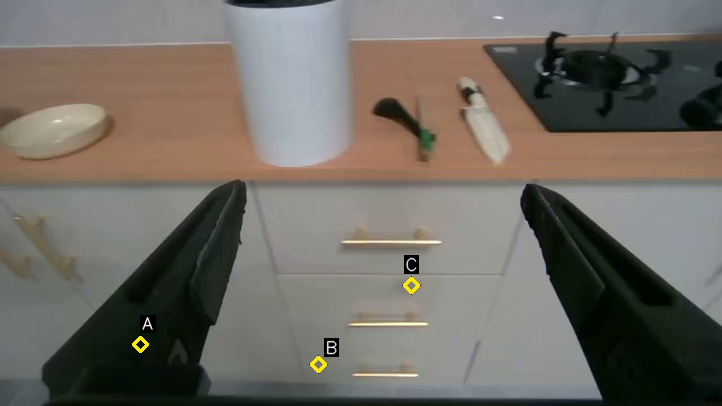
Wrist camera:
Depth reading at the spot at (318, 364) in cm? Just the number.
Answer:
83.0
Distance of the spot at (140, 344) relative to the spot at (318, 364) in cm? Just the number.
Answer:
83.4
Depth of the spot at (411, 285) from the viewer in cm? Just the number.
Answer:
62.4
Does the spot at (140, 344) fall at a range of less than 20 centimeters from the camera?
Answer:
yep
